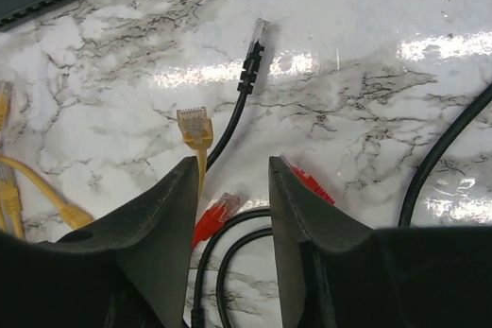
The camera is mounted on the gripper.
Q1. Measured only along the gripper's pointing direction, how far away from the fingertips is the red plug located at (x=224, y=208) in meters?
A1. Depth-wise, along the approach, the red plug located at (x=224, y=208) lies in front of the fingers by 0.028 meters.

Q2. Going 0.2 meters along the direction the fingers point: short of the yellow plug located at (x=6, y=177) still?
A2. no

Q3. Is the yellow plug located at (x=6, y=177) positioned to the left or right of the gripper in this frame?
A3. To center on the yellow plug located at (x=6, y=177), the arm must translate left.

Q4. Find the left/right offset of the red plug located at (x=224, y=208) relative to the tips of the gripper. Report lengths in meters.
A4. The sideways correction needed to align the end effector with the red plug located at (x=224, y=208) is 0.008 meters to the left.

